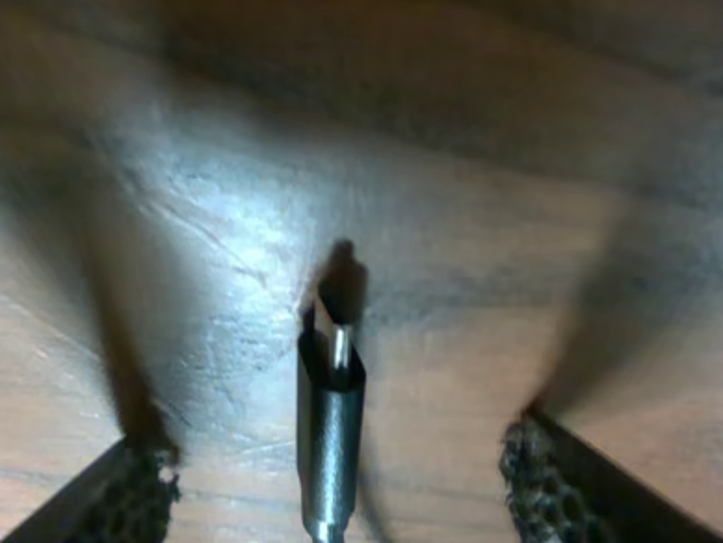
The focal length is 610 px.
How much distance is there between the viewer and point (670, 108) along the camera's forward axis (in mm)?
56

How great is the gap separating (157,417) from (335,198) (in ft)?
0.160

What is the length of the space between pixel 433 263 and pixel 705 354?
0.045 metres

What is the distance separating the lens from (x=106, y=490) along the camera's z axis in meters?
0.071

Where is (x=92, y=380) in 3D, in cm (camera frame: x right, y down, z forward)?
(-3.7, 1.5, 8.0)

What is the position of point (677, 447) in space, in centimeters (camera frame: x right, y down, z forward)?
(5.4, 3.0, 10.8)

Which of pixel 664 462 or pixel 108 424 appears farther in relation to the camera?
pixel 664 462

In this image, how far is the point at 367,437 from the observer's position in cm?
9.7

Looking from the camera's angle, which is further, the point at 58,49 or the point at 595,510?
the point at 595,510

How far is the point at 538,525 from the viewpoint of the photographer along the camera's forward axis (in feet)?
0.281

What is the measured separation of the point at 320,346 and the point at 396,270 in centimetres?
1.5

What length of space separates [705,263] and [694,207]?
0.034 feet

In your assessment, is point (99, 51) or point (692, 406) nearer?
point (99, 51)

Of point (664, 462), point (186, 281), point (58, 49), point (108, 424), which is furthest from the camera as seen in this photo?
point (664, 462)

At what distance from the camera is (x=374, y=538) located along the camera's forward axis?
0.130 m

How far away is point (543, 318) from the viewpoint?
7.8 cm

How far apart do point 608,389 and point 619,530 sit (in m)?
0.029

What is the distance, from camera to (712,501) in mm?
128

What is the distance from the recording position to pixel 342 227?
6.3 centimetres

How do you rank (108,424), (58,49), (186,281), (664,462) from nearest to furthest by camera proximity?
(58,49)
(186,281)
(108,424)
(664,462)

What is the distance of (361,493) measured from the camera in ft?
0.370

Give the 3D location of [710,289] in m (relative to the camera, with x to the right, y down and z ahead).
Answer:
(0.042, 0.002, 0.076)
